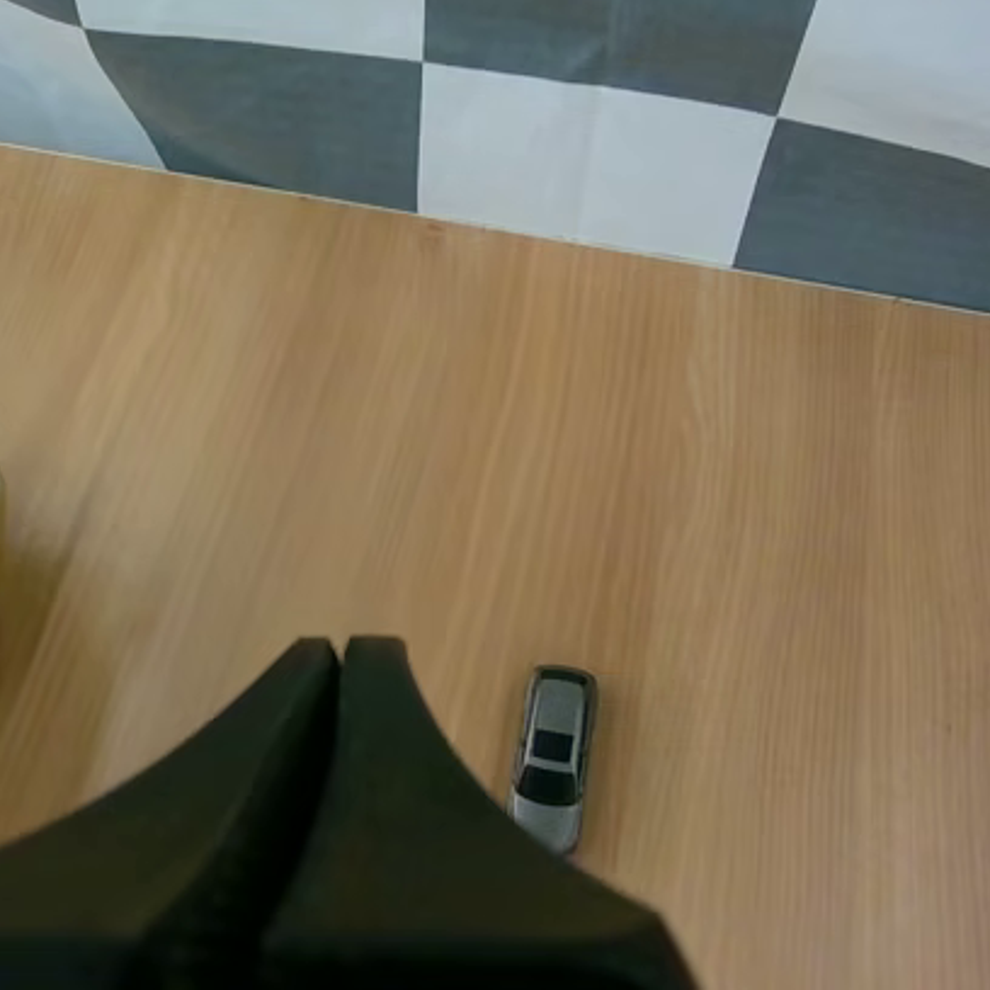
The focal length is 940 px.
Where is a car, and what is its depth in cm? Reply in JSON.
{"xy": [547, 801], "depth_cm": 33.0}
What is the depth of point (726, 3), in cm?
35.6
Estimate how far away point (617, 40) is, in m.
0.382
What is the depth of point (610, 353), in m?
0.429
